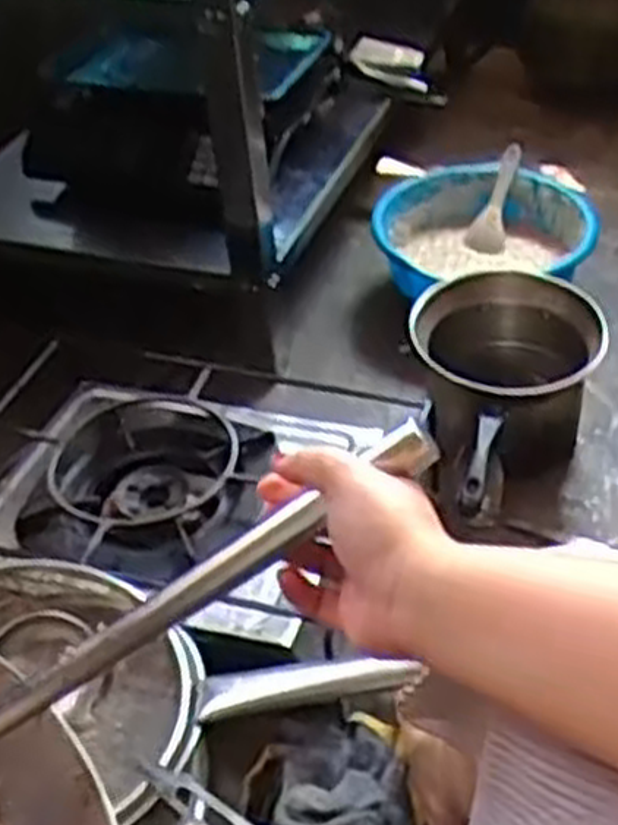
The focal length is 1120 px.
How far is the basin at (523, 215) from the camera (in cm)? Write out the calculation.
Edges: (374, 241), (596, 209)
Actual size ≈ 30.9 cm
Apparent size = √((596 − 374)² + (241 − 209)²) = 224 px
Depth = focal length × actual size ÷ apparent size = 1120 × 30.9 ÷ 224 = 154.5 cm
